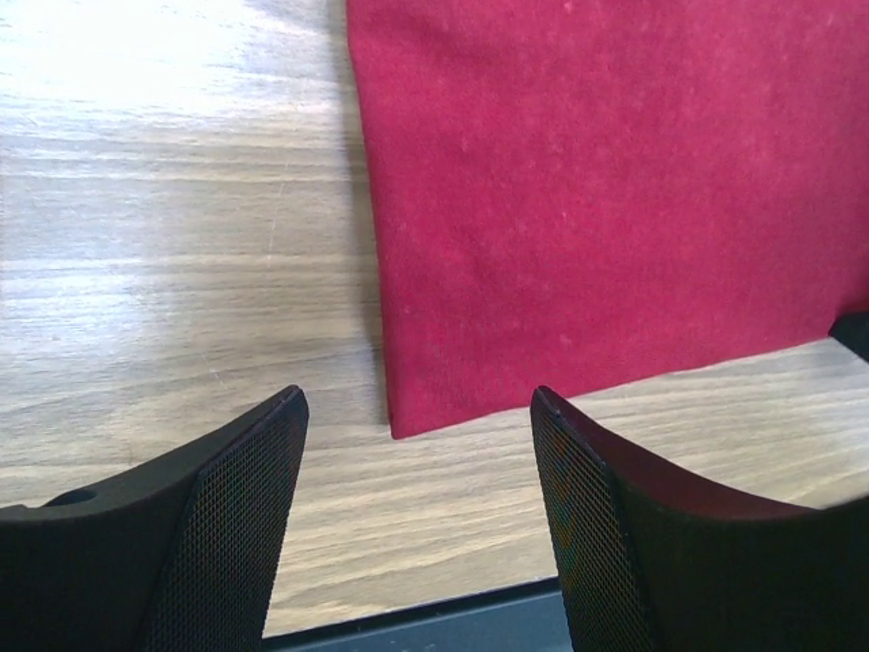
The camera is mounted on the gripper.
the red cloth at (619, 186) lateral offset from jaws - 7.5 centimetres right
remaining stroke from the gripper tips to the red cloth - 9.0 centimetres
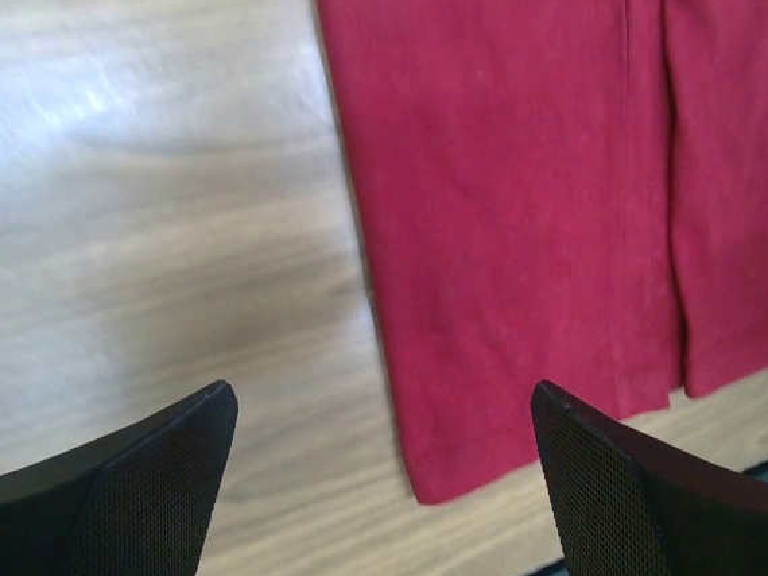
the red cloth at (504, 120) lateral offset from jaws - 4.6 centimetres right
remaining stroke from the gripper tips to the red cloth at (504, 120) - 10.8 centimetres
